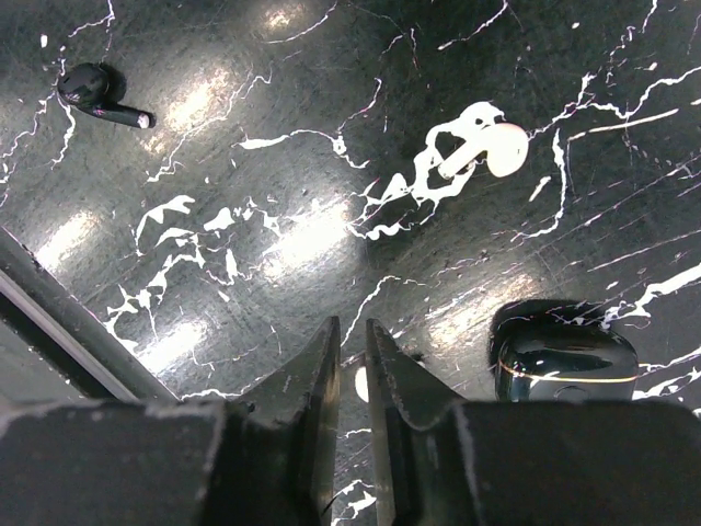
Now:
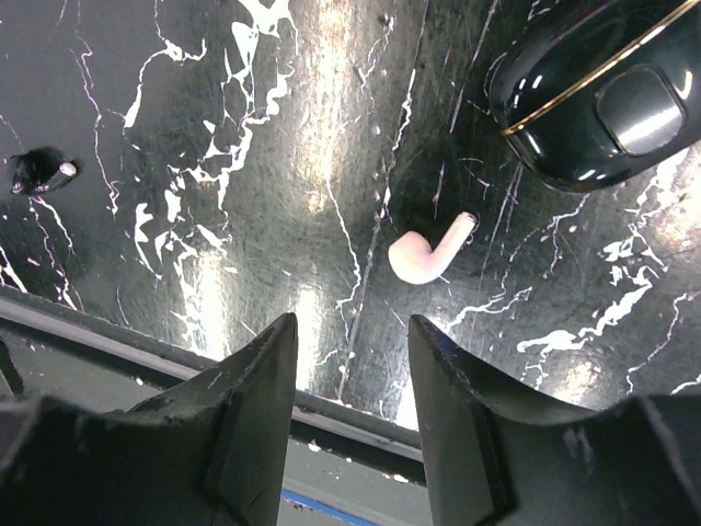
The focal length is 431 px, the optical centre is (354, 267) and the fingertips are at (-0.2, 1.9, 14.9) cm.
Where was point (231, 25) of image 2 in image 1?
[396, 172]
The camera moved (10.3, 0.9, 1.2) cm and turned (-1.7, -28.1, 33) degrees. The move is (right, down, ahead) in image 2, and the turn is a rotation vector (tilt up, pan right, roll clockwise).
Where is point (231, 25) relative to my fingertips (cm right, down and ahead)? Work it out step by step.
Same point in image 1: (396, 172)
Lens distortion: small
With the camera's turn undone = (396, 172) rotated by (1.7, 28.1, -33) degrees = (549, 69)
Disparity in x = 549 - 231 = 318 px
Pixels from centre = 549 - 354 = 195 px
Depth = (focal length × move right - pixels from centre × move ahead) / disparity = (431 × 10.3 - 195 × 1.2) / 318 = (4439.3 - 234) / 318 = 4205.3 / 318 = 13.2 cm
Right of the camera = (x - centre x) × depth / focal length = (231 - 354) × 13.2 / 431 = -3.8 cm
Down from the camera = (y - centre y) × depth / focal length = (25 - 267) × 13.2 / 431 = -7.4 cm
Offset = (right, down, depth) - fingertips = (-3.8, -7.4, 13.2) - (-0.2, 1.9, 14.9) = (-3.6, -9.3, -1.7) cm
Would closing now pinch that exact spot? no
